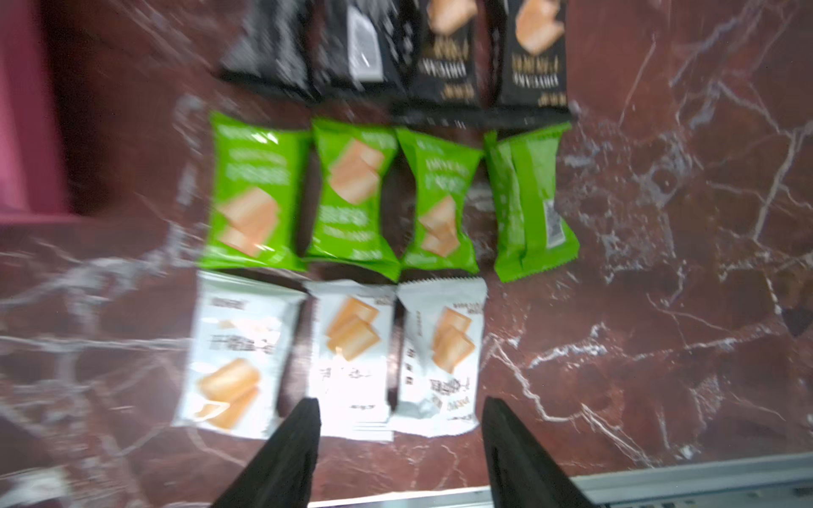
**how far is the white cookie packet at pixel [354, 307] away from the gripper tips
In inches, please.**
2.7 inches.

